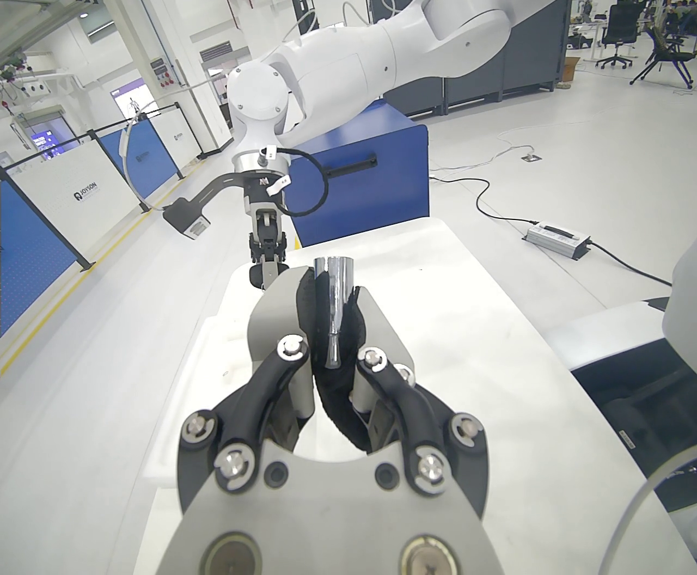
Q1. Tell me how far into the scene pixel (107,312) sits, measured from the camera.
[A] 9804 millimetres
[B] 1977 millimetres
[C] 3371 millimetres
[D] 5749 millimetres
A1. [B]

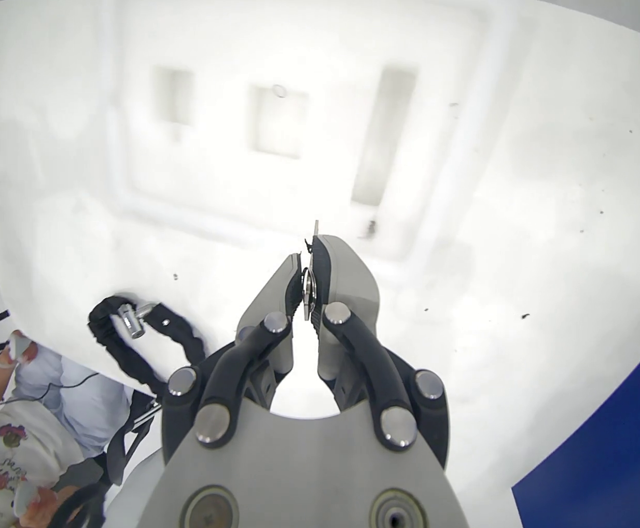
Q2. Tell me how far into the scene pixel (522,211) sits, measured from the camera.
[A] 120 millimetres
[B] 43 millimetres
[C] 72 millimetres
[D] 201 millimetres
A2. [D]

